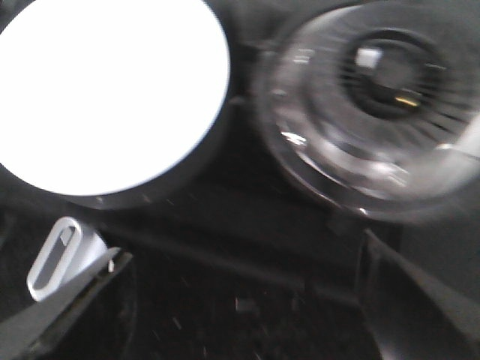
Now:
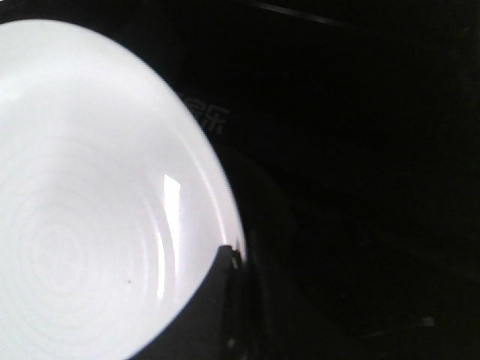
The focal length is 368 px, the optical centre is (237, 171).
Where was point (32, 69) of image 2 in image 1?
out of view
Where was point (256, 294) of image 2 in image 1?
on the gripper
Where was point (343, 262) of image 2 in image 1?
[183, 260]
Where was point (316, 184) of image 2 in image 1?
[163, 206]
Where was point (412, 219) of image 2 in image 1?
[229, 222]
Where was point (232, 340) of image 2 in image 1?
on the gripper
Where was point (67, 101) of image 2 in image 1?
out of view
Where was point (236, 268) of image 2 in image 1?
on the gripper
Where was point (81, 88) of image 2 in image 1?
out of view
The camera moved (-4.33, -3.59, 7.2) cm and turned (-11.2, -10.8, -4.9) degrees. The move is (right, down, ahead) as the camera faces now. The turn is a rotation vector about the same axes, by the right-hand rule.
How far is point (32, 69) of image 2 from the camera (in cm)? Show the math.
In image 1: out of view, so can't triangulate
Depth: about 14.0 cm
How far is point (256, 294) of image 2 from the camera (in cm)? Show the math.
In image 1: it moves with the camera, so can't triangulate
Depth: about 8.4 cm
